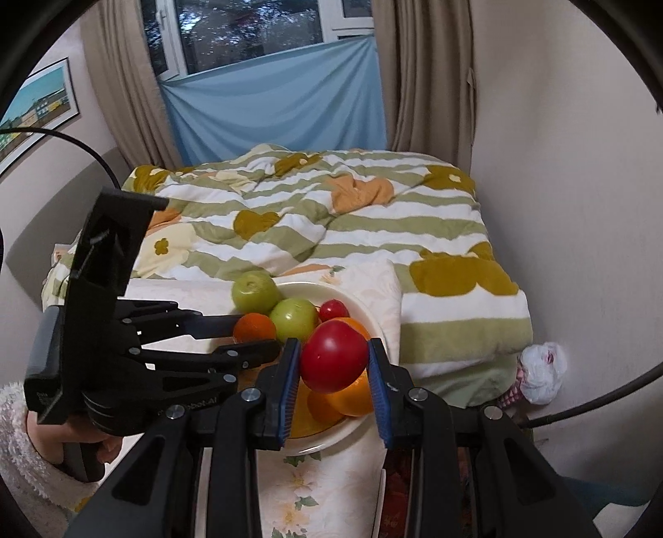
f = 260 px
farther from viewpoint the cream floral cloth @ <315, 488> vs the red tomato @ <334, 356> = the cream floral cloth
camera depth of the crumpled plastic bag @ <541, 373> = 42.9 cm
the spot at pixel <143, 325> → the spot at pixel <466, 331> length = 44.7 cm
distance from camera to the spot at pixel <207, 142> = 131.6 cm
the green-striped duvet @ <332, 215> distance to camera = 75.8 cm
